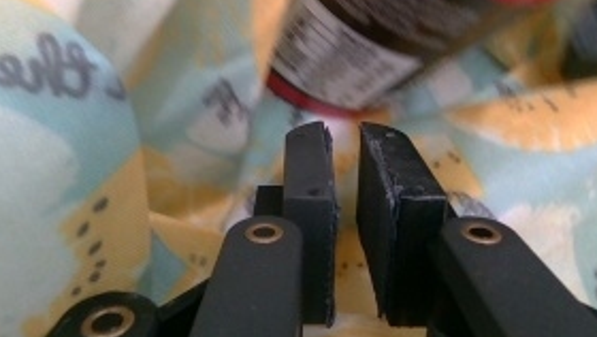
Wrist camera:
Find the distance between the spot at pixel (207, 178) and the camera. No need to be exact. 105 millimetres, roughly.
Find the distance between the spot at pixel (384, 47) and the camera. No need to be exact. 98 millimetres, roughly.
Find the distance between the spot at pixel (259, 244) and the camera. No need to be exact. 70 millimetres, roughly.
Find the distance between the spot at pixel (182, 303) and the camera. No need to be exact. 68 millimetres, roughly.
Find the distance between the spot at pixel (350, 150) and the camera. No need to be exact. 112 millimetres, roughly.
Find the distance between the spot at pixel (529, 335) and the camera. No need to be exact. 53 millimetres, roughly.
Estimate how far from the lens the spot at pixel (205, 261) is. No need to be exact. Looks like 90 millimetres.
